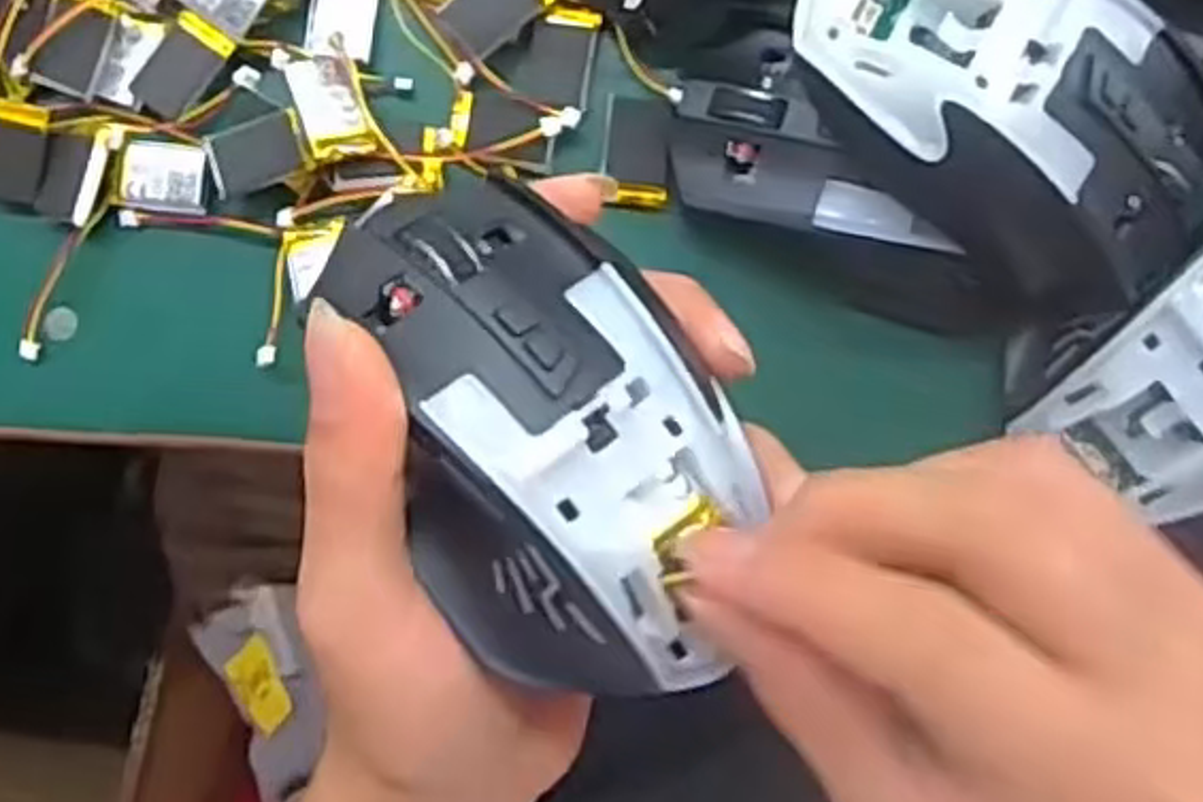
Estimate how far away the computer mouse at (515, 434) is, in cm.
26.0
